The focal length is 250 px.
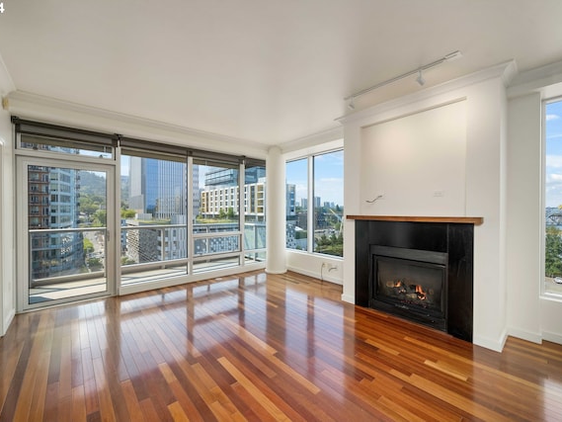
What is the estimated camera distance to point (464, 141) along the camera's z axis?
284 cm

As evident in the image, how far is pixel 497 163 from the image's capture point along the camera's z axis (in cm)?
259

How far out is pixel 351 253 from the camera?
3.89 metres

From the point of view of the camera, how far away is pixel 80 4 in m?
1.74

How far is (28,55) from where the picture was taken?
7.64ft

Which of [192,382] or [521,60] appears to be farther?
[521,60]

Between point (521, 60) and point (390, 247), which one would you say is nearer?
point (521, 60)

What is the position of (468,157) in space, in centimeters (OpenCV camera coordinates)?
(201, -57, 278)

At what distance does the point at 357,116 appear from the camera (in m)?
3.72

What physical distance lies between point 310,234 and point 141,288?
11.0ft

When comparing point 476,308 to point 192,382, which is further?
point 476,308

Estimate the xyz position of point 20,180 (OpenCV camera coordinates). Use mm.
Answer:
(-3514, -414, 3345)

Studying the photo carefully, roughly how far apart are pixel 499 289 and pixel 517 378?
788mm

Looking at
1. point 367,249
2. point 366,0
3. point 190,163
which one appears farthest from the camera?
point 190,163

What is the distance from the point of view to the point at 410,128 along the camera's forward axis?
10.7 ft

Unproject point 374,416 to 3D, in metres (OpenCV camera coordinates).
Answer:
(0.63, 1.39, 1.74)

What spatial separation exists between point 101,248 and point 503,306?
545 cm

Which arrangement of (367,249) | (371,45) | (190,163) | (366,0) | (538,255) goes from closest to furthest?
(366,0) → (371,45) → (538,255) → (367,249) → (190,163)

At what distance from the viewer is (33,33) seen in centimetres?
202

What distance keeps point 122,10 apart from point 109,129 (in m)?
2.54

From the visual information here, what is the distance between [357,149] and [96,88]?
3436 millimetres

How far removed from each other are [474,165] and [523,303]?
5.22ft

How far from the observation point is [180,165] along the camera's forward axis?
15.9ft
